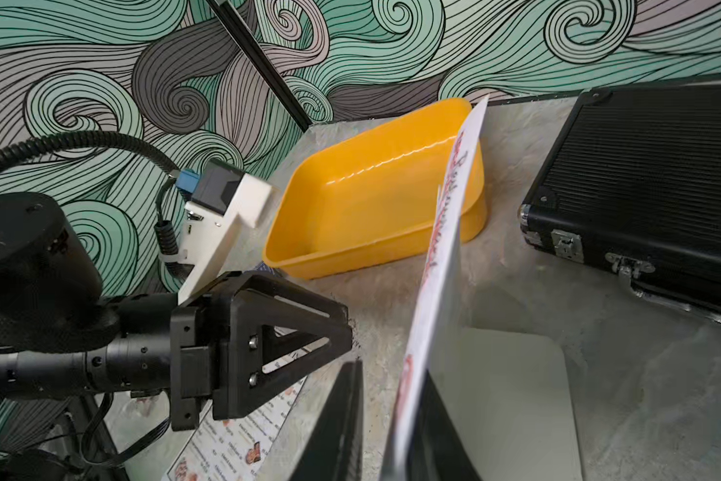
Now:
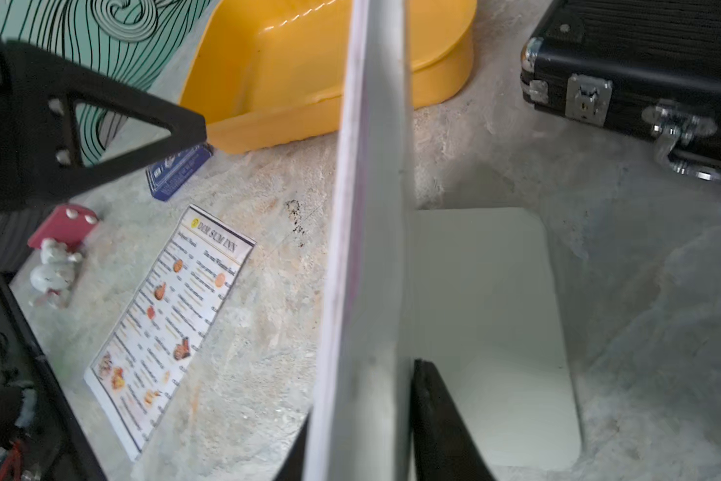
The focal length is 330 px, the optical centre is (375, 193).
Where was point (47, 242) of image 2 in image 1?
hidden
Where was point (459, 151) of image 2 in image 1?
[481, 280]
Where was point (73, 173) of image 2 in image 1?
moved
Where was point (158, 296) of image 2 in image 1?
hidden
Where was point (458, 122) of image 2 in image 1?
[479, 257]
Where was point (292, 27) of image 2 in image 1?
[347, 181]
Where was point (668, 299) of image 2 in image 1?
[652, 400]
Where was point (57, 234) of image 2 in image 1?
hidden
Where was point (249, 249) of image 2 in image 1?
hidden
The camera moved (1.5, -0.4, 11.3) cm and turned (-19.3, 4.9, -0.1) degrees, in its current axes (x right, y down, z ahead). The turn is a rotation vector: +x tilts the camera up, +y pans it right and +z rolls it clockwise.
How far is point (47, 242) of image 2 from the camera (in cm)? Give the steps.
Match in image 1: hidden, so can't triangulate
Depth ≈ 46.3 cm
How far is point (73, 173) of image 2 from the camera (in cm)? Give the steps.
Match in image 1: it moved, so can't triangulate
Depth ≈ 15.8 cm
